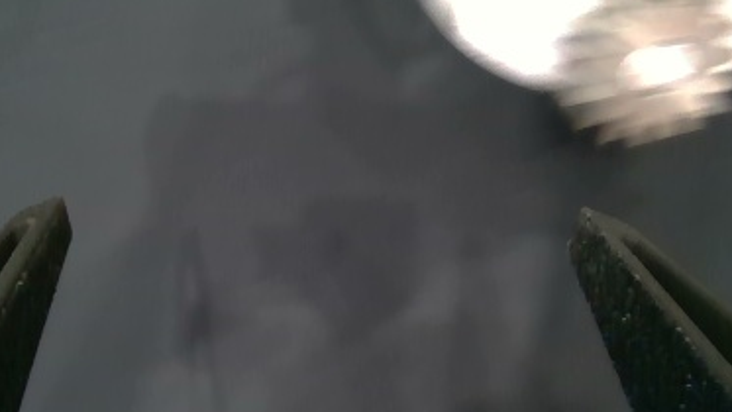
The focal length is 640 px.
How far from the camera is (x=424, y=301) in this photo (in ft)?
0.861

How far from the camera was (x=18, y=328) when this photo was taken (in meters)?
0.090

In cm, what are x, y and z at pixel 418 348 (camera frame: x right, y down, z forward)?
(2.1, 6.0, 27.2)

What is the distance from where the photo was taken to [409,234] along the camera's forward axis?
0.250 meters

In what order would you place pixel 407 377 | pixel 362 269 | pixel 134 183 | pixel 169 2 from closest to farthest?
pixel 169 2, pixel 134 183, pixel 362 269, pixel 407 377

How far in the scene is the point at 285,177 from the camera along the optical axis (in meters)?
0.238

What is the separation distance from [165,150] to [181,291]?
6.1 centimetres

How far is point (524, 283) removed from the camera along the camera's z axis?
10.32 inches

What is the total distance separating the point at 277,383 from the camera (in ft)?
0.909

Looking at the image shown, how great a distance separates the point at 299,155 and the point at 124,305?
0.328 ft

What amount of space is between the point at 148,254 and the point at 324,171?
0.260ft

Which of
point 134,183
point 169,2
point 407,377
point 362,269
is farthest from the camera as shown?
point 407,377

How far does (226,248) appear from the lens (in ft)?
0.814

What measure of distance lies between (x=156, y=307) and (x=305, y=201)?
0.080 meters

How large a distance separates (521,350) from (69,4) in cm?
21.9

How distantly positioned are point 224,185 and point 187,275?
1.72 inches

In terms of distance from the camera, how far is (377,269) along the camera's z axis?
25.6 centimetres

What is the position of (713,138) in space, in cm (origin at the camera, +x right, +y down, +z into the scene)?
(11.9, -2.3, 24.3)

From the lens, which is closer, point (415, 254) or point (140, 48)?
point (140, 48)

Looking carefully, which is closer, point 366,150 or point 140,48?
point 140,48

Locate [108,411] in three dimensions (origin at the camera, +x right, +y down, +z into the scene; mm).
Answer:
(-121, 96, 280)

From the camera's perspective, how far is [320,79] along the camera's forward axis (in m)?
0.224

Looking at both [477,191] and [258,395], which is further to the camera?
[258,395]
